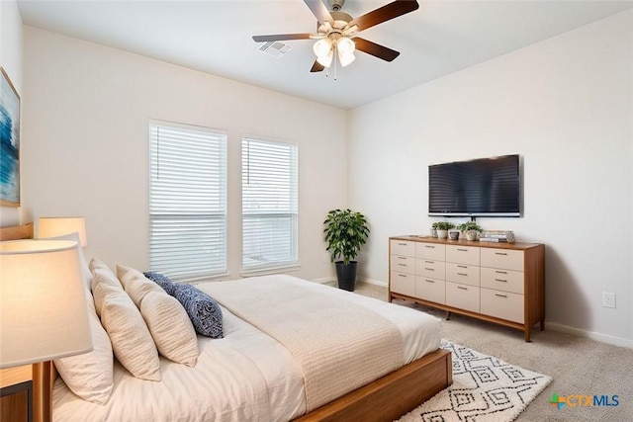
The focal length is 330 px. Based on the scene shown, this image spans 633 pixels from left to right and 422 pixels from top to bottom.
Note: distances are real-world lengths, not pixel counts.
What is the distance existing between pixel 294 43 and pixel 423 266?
2.77 metres

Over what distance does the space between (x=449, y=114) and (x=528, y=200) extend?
143 centimetres

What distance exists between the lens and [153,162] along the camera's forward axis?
3.74 meters

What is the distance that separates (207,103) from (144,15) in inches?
51.2

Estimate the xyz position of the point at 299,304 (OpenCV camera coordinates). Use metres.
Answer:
(-0.12, 0.64, 2.24)

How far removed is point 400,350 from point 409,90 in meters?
3.78

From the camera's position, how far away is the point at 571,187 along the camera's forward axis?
123 inches

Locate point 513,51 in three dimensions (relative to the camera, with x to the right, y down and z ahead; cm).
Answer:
(210, -170, 349)

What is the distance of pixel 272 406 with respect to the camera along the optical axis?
4.50 feet

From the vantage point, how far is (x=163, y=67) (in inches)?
148

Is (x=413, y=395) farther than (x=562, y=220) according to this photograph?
No

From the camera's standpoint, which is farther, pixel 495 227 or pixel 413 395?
pixel 495 227

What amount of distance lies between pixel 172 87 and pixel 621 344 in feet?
16.9

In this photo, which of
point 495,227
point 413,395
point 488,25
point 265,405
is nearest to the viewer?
point 265,405

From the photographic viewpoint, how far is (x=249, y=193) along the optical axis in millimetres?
4465

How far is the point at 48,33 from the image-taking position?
3117mm

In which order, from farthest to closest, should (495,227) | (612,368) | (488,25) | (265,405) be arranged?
(495,227), (488,25), (612,368), (265,405)

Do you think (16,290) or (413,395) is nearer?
(16,290)

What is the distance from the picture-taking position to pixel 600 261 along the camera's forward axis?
9.71ft

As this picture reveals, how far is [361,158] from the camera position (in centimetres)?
537

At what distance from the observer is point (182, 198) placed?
3.92 m

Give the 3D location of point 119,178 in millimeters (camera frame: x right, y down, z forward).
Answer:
(-2112, -349, 3508)

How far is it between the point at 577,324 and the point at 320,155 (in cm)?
376
